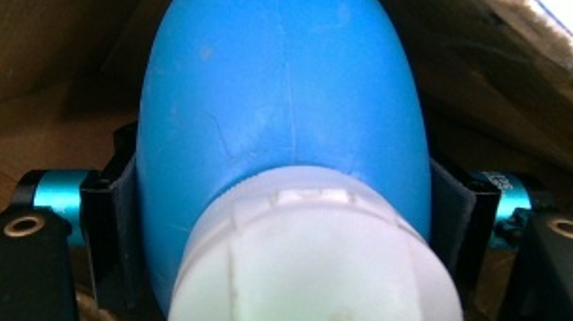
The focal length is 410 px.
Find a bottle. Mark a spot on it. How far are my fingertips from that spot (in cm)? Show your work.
Where the fingertips would meet: pixel (269, 166), depth ≈ 11.4 cm
Bottle: pixel (299, 276), depth ≈ 5.4 cm
Ahead = object depth - fingertip depth = 5.4 - 11.4 = -6.0 cm
Right of the fingertips ≈ -0.1 cm
Down from the fingertips ≈ 1.1 cm
Distance = sqrt(ahead^2 + right^2 + down^2) = sqrt((-6.0)^2 + (-0.1)^2 + 1.1^2) = 6.1 cm
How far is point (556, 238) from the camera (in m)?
0.070
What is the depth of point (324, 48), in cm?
8.3
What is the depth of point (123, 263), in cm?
8.5
